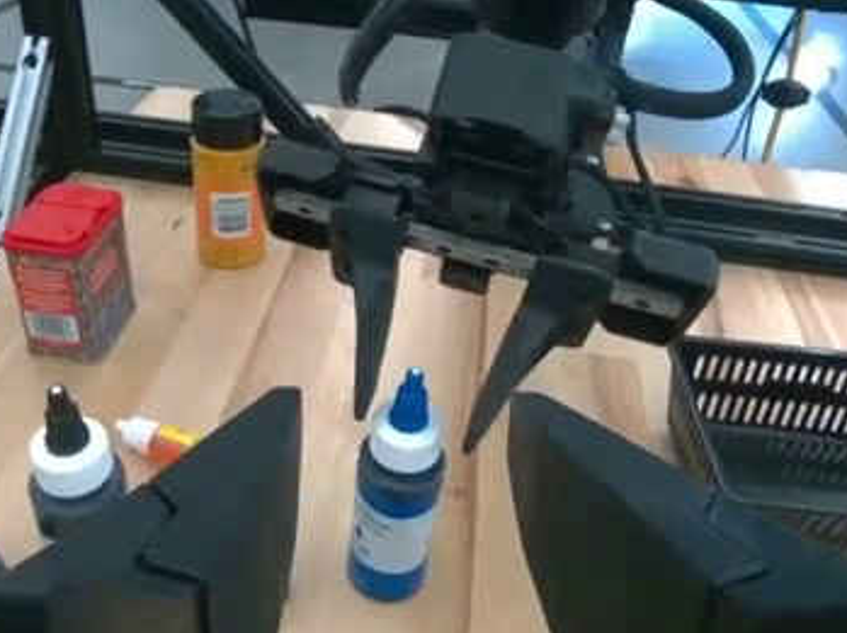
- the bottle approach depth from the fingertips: 15.7cm.
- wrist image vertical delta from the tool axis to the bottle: 12.1cm down.
